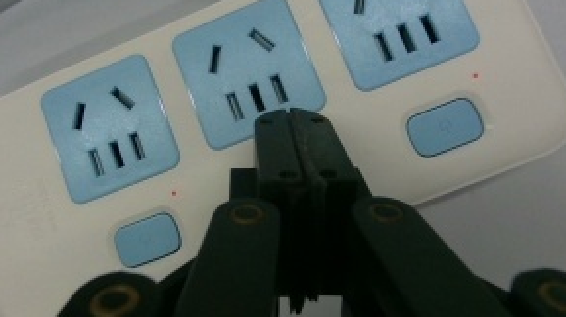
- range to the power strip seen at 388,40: 11 centimetres
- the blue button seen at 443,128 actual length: 2 centimetres
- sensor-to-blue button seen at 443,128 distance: 11 centimetres
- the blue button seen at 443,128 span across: 1 centimetre
